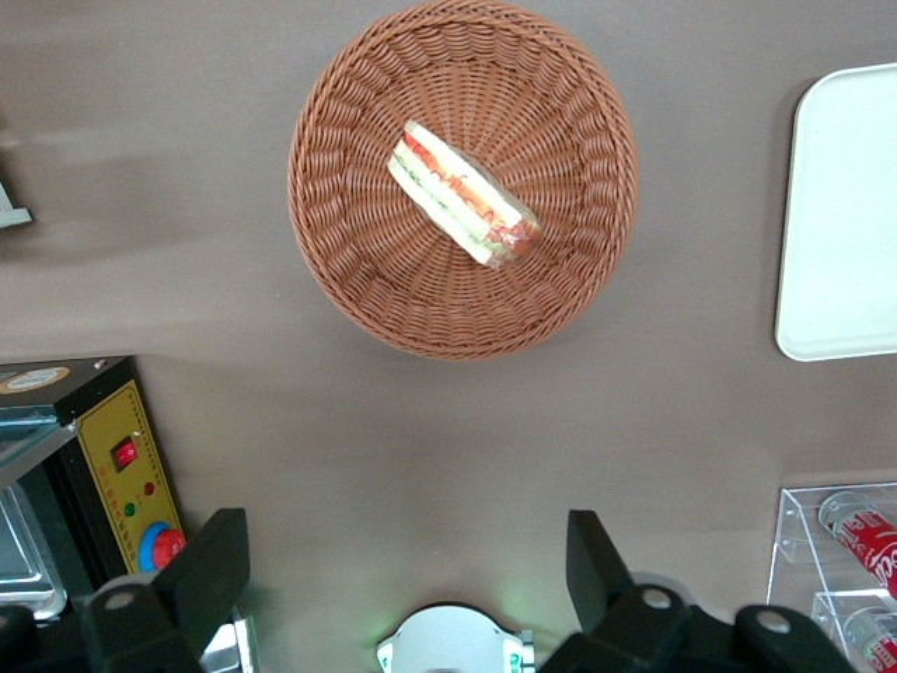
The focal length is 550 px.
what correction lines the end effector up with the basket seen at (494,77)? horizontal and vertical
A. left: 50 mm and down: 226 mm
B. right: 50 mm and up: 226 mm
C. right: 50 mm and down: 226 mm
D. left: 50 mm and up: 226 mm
B
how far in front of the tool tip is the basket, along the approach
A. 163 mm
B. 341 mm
B
